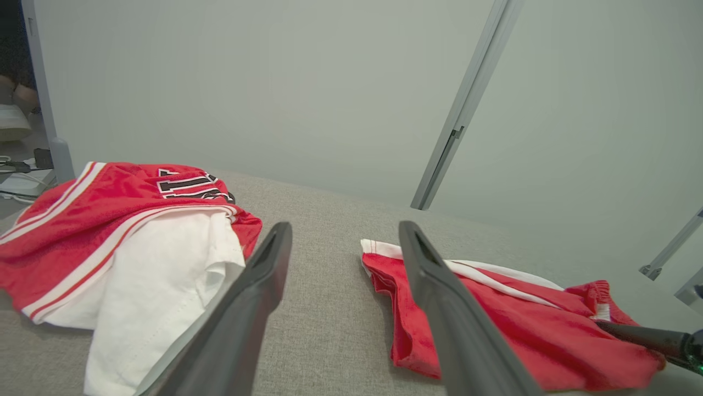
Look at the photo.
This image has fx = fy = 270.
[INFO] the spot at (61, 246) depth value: 18.1 centimeters
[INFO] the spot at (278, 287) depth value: 8.3 centimeters
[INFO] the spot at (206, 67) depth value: 59.6 centimeters
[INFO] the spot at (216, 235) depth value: 18.3 centimeters
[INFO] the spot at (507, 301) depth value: 28.6 centimeters
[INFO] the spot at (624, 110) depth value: 70.8 centimeters
